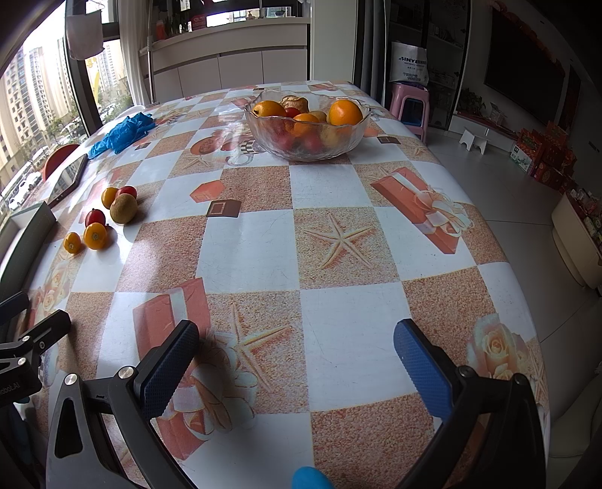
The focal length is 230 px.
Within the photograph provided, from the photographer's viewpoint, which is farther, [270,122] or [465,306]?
[270,122]

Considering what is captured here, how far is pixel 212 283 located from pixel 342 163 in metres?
0.162

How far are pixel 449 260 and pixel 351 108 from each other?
6.20 inches

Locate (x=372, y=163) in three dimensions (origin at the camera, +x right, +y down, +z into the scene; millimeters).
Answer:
(76, -93, 208)

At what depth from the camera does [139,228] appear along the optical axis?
0.159m

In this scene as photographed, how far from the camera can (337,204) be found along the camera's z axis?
6.69 inches

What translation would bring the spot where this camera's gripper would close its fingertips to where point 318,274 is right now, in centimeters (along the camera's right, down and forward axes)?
(1.2, -2.7, 0.4)

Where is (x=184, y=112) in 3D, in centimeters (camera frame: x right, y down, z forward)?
(-22.1, -28.8, 35.7)

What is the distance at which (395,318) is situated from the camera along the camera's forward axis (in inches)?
4.53

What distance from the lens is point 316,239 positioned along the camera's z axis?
0.149 m

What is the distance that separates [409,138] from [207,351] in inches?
12.08

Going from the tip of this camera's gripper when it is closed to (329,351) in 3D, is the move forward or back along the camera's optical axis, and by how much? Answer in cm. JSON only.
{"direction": "back", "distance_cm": 2.3}

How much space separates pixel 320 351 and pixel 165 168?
0.788 feet

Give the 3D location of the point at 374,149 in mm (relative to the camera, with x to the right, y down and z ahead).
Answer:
(86, -117, 223)

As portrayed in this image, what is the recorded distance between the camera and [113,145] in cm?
26.0

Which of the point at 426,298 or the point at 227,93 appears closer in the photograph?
the point at 426,298

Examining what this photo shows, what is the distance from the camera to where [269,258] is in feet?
0.462

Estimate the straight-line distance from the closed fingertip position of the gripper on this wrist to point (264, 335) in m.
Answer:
0.024

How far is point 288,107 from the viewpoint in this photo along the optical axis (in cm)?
21.6

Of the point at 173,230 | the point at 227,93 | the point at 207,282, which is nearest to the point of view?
the point at 207,282

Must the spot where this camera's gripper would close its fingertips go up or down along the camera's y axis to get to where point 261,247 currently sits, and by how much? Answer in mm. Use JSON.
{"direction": "up", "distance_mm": 43}

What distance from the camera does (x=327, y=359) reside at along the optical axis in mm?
104

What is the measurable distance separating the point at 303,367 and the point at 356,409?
0.034m

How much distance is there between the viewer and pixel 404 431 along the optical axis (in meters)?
0.078

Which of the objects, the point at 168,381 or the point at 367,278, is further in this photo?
the point at 367,278

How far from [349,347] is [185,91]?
1742 mm

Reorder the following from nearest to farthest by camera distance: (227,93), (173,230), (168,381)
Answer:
(168,381) < (173,230) < (227,93)
